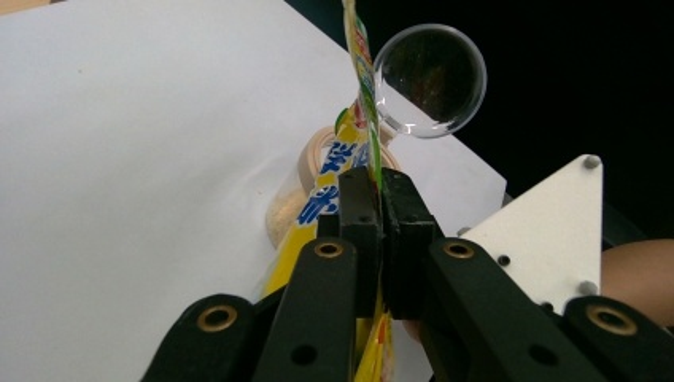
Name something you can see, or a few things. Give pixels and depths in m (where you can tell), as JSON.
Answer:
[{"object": "lid", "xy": [429, 81], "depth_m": 0.248}, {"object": "thin pouch", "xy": [361, 88]}, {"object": "cup", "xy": [313, 164]}]

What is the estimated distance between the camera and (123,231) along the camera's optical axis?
0.792 ft

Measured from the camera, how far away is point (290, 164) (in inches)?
13.44

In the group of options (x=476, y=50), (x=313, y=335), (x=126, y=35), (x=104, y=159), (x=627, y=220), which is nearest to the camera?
(x=313, y=335)

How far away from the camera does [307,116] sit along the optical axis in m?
0.388

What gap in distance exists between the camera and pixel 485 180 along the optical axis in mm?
480

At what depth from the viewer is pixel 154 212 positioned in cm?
25.9

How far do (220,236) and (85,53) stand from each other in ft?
0.676

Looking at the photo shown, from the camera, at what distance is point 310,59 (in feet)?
1.461

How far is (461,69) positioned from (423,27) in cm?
3.8

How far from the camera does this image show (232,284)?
258 millimetres

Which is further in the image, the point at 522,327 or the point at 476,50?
the point at 476,50

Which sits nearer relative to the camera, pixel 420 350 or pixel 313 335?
pixel 313 335

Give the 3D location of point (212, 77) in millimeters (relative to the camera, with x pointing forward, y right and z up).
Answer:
(354, -129, 117)

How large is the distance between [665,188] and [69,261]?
1.064 metres

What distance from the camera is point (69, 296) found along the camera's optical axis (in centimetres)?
20.9

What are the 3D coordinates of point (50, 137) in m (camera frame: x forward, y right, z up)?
(0.252, -0.211, 0.039)

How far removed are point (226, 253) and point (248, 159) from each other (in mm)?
95
